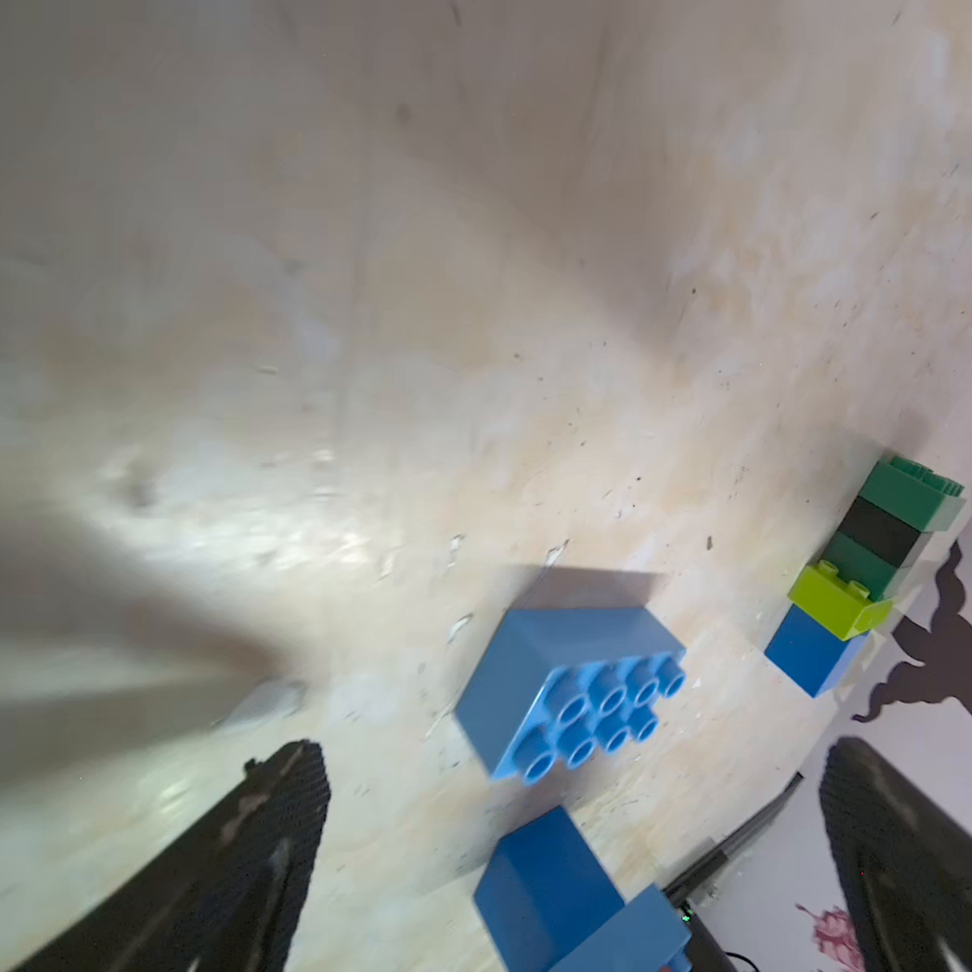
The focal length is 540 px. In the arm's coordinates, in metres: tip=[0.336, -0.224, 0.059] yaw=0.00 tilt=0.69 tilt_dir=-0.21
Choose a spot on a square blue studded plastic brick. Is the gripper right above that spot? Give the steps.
Square blue studded plastic brick: pixel (574, 673)
Spot straight below the gripper: (453, 624)
Gap right in the picture ≈ 0.019 m
Gap up in the picture ≈ -0.014 m
Picture right, in the arm's axes = (cos(yaw), sin(yaw)) = (cos(0.00), sin(0.00)) = (1.000, 0.000)
Picture up, in the arm's axes = (-sin(yaw), cos(yaw)) = (0.000, 1.000)
Move = gap right · picture right + gap up · picture up = 0.019 · (1.000, 0.000) + (-0.014) · (0.000, 1.000) = (0.019, -0.014) m
New position = tip + move = (0.336, -0.224) + (0.019, -0.014) = (0.355, -0.238) m
Length of the move = √(0.019² + (-0.014)²) = 0.024 m
Lined up (within 0.02 m)? 0.024 ≥ 0.02, so no
